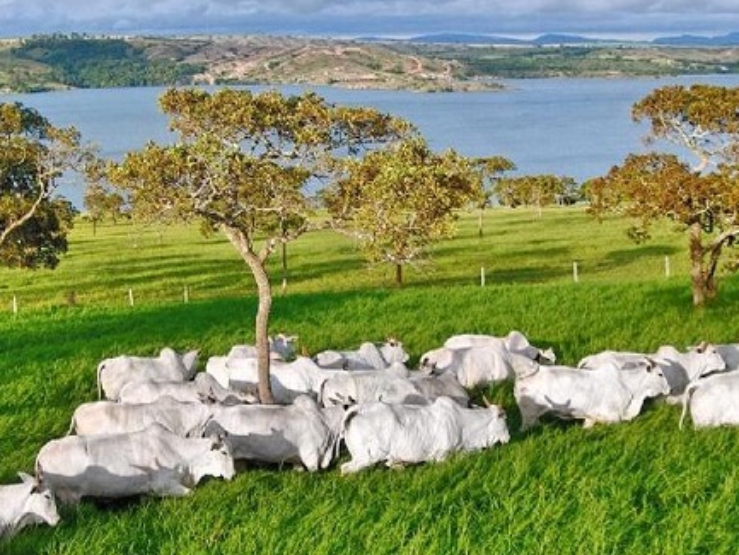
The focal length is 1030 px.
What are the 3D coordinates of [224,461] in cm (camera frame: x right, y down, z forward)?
(-205, 260, 1441)

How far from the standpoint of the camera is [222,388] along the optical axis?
1981cm

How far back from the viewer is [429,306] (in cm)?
2971

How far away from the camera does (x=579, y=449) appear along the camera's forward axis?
15.2 m

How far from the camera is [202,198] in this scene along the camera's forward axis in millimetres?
17369

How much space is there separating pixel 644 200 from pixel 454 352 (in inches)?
306

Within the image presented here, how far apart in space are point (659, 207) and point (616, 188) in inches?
63.3

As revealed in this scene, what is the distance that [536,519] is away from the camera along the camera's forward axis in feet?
40.0

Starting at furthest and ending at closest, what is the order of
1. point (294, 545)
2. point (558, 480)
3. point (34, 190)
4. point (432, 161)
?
point (34, 190) → point (432, 161) → point (558, 480) → point (294, 545)

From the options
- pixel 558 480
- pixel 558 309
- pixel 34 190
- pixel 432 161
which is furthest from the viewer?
pixel 34 190

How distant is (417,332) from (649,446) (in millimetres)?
10813

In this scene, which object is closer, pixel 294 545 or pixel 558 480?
pixel 294 545

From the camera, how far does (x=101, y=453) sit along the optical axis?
46.2ft

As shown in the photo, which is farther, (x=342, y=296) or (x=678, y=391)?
(x=342, y=296)

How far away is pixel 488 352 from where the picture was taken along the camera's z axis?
2085cm

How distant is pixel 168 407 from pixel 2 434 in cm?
304

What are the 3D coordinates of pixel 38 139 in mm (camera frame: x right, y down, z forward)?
(-12256, -5119, 37718)

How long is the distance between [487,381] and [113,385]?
7.52m

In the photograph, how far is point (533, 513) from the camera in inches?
484

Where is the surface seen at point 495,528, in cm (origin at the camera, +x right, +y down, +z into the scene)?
(148, 294, 1204)

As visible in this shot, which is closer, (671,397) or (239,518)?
(239,518)

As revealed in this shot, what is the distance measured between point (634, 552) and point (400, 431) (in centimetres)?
465

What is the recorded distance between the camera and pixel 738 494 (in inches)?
513
